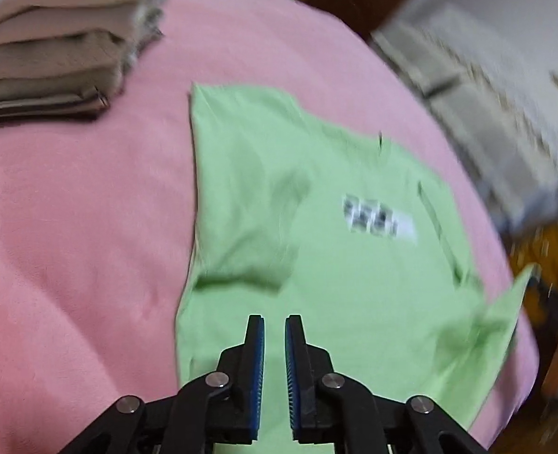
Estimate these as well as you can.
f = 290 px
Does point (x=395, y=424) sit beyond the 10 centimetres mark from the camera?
no
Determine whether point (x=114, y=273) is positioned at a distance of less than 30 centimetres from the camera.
yes
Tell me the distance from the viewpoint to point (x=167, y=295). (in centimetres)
The camera is 16.7 centimetres from point (x=167, y=295).
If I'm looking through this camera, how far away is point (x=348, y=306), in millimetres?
The depth is 230 millimetres.
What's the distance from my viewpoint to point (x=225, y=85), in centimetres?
I'd say 31.0 centimetres.
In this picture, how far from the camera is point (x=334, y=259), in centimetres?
Maybe 25.0 centimetres.
